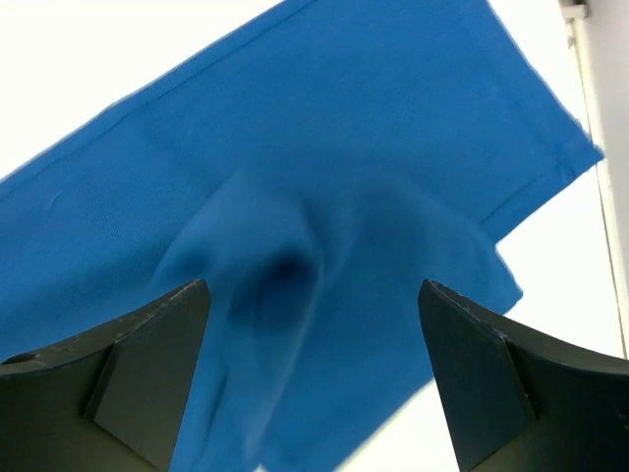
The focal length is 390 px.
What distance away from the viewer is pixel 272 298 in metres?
0.26

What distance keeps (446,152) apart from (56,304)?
0.28m

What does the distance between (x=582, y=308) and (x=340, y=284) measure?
0.21 metres

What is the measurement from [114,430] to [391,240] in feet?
0.72

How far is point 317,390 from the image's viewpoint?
269mm

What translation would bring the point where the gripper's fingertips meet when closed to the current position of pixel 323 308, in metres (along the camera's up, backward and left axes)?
(-0.030, -0.119, -0.009)

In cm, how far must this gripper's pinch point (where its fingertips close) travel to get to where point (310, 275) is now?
11.2

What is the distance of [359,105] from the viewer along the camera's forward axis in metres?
0.28

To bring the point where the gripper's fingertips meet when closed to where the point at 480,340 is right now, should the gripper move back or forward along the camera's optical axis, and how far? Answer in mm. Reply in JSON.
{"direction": "back", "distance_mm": 58}

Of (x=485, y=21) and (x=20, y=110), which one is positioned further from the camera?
(x=485, y=21)

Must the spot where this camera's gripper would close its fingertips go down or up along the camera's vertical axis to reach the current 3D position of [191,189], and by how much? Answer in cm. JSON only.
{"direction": "up", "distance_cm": 5.1}

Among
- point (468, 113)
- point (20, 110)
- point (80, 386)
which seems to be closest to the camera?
point (80, 386)

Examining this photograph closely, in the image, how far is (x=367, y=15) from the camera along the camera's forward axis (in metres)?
0.28

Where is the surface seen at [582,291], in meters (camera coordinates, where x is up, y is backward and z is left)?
(-0.047, -0.313, -0.222)

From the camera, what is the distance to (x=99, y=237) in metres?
0.25

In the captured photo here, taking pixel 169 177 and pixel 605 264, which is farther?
pixel 605 264

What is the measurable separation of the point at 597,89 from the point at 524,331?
0.35m

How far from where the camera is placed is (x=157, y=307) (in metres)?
0.11

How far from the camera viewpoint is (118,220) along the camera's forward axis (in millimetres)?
250

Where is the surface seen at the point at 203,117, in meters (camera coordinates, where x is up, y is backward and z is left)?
(0.078, -0.259, 0.072)

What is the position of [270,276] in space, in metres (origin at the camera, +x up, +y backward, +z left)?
(-0.028, -0.256, 0.027)

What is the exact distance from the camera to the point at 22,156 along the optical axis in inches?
9.51

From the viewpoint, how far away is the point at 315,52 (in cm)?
27.1

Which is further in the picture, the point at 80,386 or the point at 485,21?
the point at 485,21

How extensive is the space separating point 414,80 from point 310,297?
175 millimetres

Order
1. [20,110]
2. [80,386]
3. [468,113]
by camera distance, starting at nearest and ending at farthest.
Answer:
[80,386] → [20,110] → [468,113]

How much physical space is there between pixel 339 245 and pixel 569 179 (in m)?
0.20
